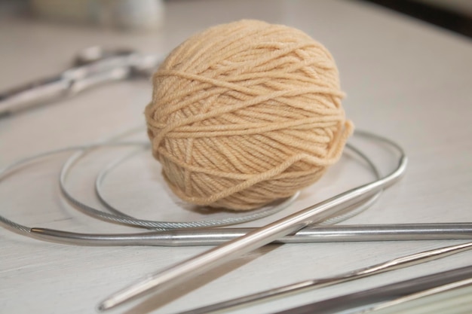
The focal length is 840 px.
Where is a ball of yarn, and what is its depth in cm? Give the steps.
Position in the image: (246, 115)
Endpoints: (153, 153), (337, 77)
Apparent span = √((337 - 153)² + (153 - 77)²) = 199 px
Physical span ≈ 7.0 cm
Depth = focal length × physical span / apparent span = 840 × 7.0 / 199 = 29.5 cm
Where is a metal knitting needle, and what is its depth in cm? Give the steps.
Position in the image: (256, 238)
Endpoints: (98, 308), (406, 166)
Apparent span = √((406 - 98)² + (308 - 166)²) = 339 px
Physical span ≈ 11.4 cm
Depth = focal length × physical span / apparent span = 840 × 11.4 / 339 = 28.2 cm
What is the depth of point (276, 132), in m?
0.292
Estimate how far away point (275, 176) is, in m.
0.298
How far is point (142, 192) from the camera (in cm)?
34.3
